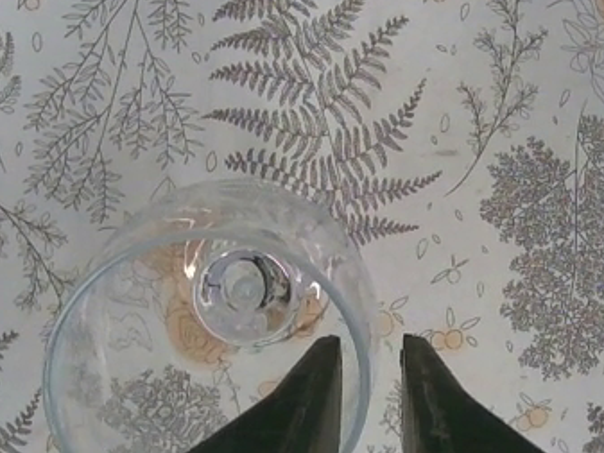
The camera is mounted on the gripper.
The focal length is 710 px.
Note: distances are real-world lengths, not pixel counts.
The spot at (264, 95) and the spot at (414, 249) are 10.0 cm apart.
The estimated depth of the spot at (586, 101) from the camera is 32.7 cm.
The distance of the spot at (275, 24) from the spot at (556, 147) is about 14.4 cm.
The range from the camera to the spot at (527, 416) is 34.3 cm.
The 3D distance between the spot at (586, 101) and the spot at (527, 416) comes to 15.9 cm.
